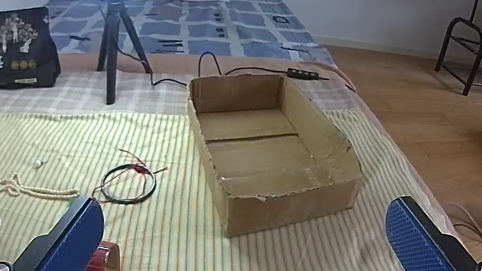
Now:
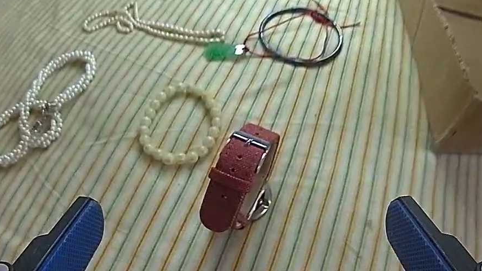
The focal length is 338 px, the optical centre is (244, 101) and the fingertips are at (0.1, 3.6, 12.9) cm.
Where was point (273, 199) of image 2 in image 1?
out of view
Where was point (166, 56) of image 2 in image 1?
[45, 209]
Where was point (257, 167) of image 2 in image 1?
[104, 259]
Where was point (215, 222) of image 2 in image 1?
out of view
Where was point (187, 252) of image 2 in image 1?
out of view
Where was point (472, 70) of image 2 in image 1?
[249, 179]
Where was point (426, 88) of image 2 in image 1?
[214, 198]
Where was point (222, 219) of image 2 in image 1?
out of view
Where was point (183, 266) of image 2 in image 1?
out of view
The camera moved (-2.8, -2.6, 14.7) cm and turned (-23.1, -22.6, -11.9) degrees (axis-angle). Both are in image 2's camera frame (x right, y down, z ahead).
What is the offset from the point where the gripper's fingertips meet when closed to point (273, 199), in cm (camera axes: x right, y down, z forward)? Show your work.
In image 1: out of view, so can't triangulate
Depth by eye ≈ 19.7 cm
Right of the camera ≈ 1.7 cm
Down from the camera ≈ 5.9 cm
Offset = (right, down, depth) − fingertips = (1.7, 5.9, 19.7) − (0.1, 3.6, 12.9) = (1.6, 2.3, 6.8) cm
Between the fingers? no
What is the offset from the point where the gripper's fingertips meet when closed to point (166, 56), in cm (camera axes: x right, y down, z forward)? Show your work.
In image 1: (45, 209)
Lens distortion: too large to triangulate
Depth by eye ≈ 26.3 cm
Right of the camera ≈ -6.2 cm
Down from the camera ≈ -3.6 cm
Offset = (right, down, depth) − fingertips = (-6.2, -3.6, 26.3) − (0.1, 3.6, 12.9) = (-6.3, -7.2, 13.4) cm
Between the fingers? no
